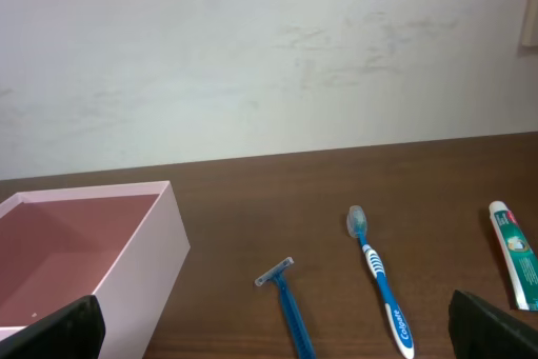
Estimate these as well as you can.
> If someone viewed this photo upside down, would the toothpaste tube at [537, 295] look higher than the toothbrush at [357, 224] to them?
yes
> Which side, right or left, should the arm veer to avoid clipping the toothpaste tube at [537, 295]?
left
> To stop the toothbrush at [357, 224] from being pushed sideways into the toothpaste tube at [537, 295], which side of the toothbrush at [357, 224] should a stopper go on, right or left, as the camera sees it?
right
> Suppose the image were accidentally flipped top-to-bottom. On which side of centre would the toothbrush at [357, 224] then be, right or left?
right
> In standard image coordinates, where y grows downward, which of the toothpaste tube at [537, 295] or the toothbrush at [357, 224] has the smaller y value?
the toothbrush
